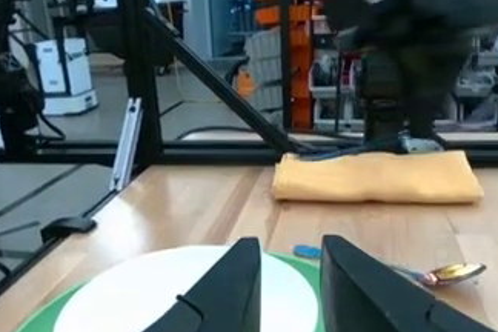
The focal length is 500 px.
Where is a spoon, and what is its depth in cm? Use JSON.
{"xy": [451, 274], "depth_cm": 42.0}
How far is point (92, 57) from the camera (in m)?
5.072
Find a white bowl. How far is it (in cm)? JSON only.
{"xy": [126, 297], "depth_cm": 31.8}
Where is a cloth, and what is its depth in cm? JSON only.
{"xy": [386, 177], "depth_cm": 61.6}
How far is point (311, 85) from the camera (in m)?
2.479
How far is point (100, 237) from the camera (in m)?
0.560
